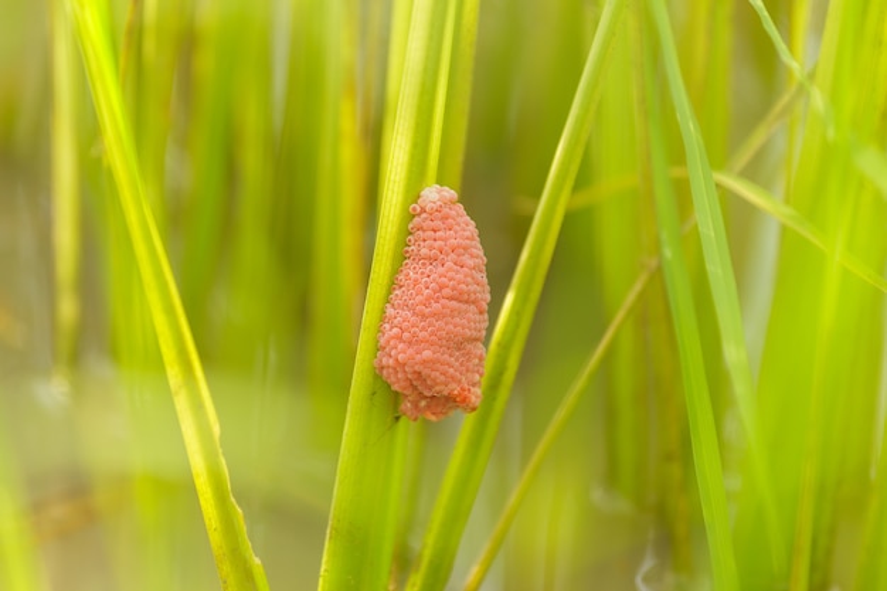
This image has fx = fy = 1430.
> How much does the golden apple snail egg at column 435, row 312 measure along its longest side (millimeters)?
46 millimetres.
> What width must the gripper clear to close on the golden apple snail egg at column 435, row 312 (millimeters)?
20 millimetres.
